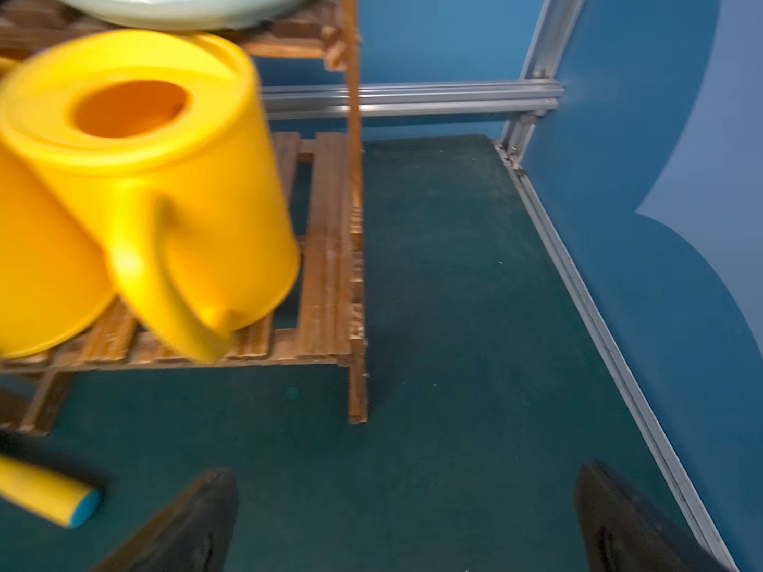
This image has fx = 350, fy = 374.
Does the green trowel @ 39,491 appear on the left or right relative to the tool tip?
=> left
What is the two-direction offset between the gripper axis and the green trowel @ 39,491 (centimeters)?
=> 27.5 cm left, 16.2 cm down
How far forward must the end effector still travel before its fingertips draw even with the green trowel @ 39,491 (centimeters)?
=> 11.7 cm
